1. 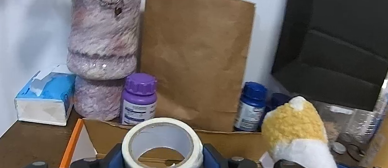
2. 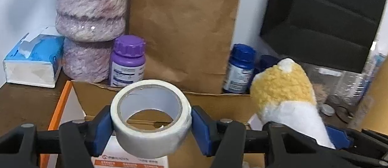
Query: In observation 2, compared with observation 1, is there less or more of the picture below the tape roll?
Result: More
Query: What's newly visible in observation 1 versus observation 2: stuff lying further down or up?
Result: Up
